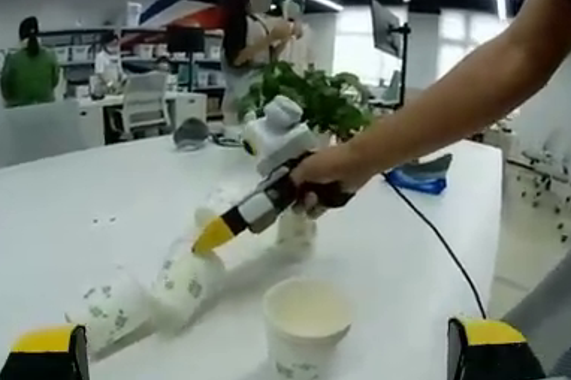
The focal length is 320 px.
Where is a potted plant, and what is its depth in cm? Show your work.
Location: (334, 100)
Edge pixels: (254, 84), (370, 113)
Size in the image = √((370 - 254)² + (113 - 84)²) = 120 px
Real size ≈ 33.2 cm
Depth = focal length · real size / size in the image = 320 · 33.2 / 120 = 88.5 cm
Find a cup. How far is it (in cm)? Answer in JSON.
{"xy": [307, 313], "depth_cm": 23.9}
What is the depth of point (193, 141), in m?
1.047
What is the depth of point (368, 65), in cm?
545.2
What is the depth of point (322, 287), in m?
0.263
